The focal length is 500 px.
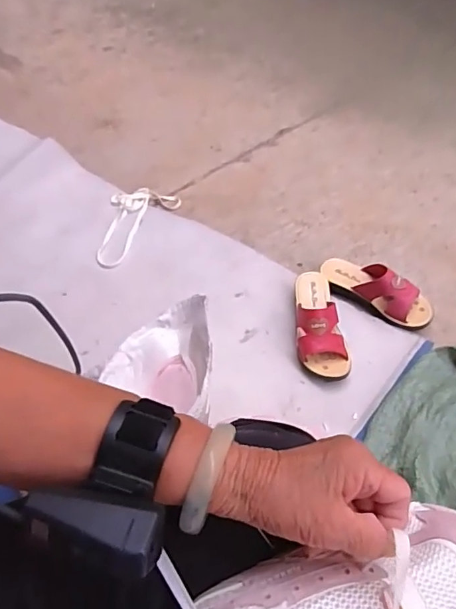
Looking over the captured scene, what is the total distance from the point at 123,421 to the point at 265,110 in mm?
1301

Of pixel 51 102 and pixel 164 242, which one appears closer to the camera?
pixel 164 242

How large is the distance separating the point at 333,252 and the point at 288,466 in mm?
841

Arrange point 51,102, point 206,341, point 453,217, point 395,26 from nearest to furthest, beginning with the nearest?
point 206,341 < point 453,217 < point 51,102 < point 395,26

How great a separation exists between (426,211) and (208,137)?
586 mm

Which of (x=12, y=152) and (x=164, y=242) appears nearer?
(x=164, y=242)

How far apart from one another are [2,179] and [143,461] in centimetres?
122.7

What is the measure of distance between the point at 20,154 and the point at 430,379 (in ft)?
3.669

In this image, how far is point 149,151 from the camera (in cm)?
133.1

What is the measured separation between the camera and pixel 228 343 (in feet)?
3.121

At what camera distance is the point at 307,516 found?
25.7 cm

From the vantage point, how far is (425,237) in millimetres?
1064

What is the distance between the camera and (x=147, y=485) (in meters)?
0.272

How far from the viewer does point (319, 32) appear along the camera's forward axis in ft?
5.476

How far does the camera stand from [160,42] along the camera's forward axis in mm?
1682

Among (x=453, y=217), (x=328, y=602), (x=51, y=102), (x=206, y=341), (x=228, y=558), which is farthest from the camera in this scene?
(x=51, y=102)

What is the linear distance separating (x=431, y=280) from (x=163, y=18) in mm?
1306

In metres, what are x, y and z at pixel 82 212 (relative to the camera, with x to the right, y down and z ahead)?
(-0.323, -0.196, 1.225)

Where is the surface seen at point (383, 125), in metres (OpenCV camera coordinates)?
(0.410, -0.455, 1.347)

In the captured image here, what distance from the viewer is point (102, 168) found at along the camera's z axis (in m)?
1.301

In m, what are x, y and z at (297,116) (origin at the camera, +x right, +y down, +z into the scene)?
(0.191, -0.483, 1.396)

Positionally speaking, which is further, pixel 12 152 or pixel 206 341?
pixel 12 152

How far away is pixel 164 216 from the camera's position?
118.1 cm
